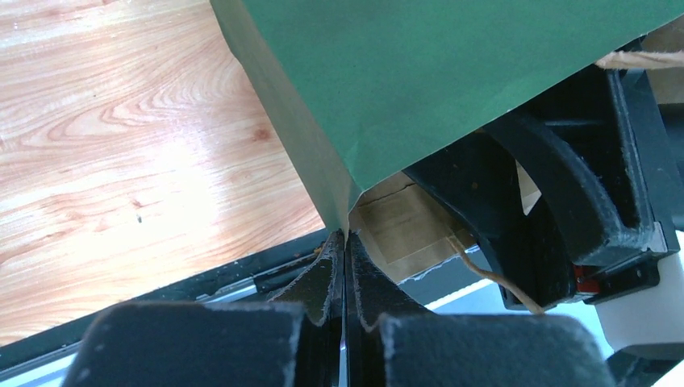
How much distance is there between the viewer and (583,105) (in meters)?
0.108

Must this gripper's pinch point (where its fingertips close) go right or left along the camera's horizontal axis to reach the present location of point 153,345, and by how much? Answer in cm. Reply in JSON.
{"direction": "left", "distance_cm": 1.6}

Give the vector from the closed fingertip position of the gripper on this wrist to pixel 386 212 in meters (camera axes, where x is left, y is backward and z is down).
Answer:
(-0.025, -0.062, -0.008)

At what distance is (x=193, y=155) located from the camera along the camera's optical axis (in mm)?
325

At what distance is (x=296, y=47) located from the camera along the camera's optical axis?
0.356ft

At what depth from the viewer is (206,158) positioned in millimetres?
330

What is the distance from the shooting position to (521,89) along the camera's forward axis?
0.102 meters

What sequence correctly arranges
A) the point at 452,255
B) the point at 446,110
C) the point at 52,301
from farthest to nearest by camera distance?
the point at 52,301 > the point at 452,255 > the point at 446,110

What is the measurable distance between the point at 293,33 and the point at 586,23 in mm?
89

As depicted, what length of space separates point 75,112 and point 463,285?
0.460m

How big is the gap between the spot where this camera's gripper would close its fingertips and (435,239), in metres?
0.079

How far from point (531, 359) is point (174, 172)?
0.346m

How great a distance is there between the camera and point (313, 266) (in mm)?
103

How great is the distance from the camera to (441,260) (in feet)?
0.669

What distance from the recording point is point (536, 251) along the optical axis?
0.172m

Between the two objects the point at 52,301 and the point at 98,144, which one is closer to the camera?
the point at 98,144

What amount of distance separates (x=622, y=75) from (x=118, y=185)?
1.181 ft

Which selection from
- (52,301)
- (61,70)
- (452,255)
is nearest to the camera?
(452,255)

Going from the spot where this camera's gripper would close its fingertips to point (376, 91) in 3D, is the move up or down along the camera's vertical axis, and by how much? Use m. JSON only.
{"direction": "up", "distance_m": 0.049}

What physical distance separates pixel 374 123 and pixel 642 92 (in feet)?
0.319

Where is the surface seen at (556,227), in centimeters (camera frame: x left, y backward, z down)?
(-9.0, -15.0, 1.3)

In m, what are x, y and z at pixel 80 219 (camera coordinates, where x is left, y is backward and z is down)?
(0.242, -0.312, 0.021)

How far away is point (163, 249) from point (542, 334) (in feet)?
1.212

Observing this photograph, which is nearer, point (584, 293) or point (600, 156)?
point (600, 156)

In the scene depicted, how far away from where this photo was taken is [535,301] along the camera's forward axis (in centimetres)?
16.7

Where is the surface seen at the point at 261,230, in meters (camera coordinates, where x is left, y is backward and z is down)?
(0.091, -0.365, 0.035)
